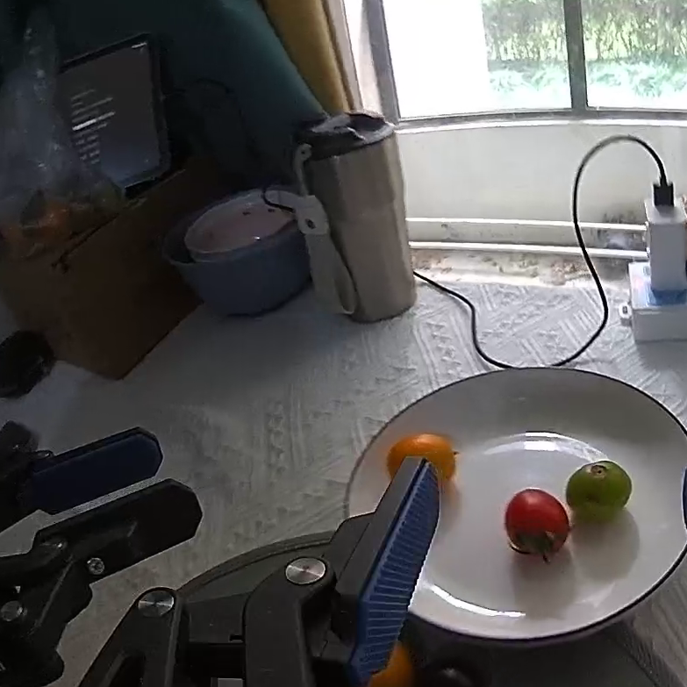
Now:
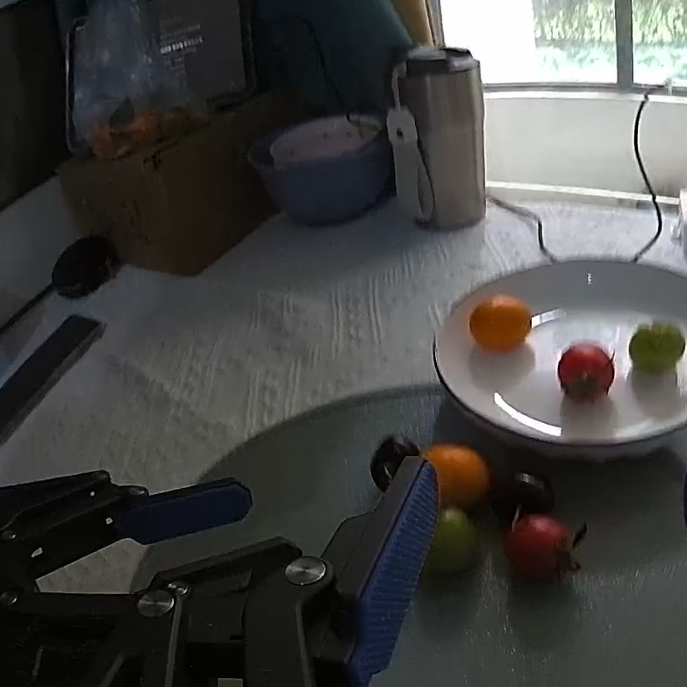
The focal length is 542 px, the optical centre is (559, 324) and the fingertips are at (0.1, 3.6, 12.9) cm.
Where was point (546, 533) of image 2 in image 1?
out of view
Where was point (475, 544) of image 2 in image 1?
out of view
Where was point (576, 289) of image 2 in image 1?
[510, 414]
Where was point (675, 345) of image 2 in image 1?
[619, 492]
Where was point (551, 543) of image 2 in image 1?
out of view
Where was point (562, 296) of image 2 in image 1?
[494, 423]
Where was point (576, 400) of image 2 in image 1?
[510, 566]
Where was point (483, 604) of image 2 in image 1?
out of view
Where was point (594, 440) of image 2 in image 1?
[529, 624]
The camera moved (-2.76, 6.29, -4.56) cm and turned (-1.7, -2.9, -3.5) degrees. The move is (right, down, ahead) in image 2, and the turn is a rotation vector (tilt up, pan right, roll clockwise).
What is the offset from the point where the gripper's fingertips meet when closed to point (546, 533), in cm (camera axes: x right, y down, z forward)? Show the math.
In image 1: out of view, so can't triangulate
Estimated depth ≈ 20.3 cm
Right of the camera ≈ -0.5 cm
Down from the camera ≈ 8.2 cm
Offset = (right, down, depth) − fingertips = (-0.5, 8.2, 20.3) − (0.1, 3.6, 12.9) = (-0.6, 4.6, 7.4) cm
If I closed now, would that point be between the fingertips? no
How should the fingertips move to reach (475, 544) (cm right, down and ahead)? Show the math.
In image 1: out of view, so can't triangulate
Estimated depth ≈ 21.4 cm
Right of the camera ≈ -3.5 cm
Down from the camera ≈ 9.3 cm
Offset = (right, down, depth) − fingertips = (-3.5, 9.3, 21.4) − (0.1, 3.6, 12.9) = (-3.6, 5.7, 8.5) cm
If I closed now, would that point be between the fingertips? no
